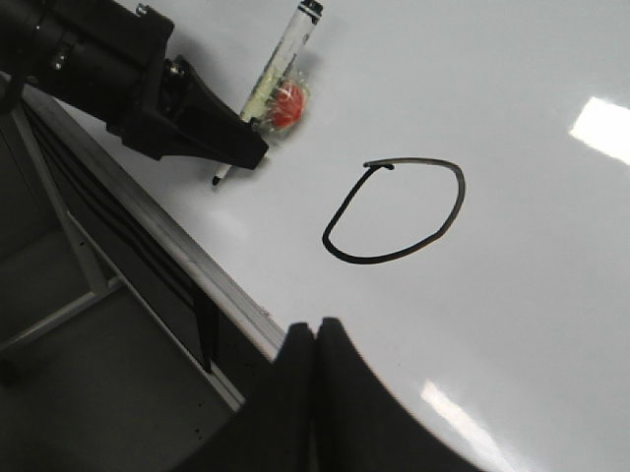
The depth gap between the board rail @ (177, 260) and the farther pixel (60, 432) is 68.0 cm.
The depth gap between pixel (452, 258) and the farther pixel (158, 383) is 79.6 cm.
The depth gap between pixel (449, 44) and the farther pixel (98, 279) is 77.0 cm.
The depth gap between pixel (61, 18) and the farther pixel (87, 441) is 77.1 cm.
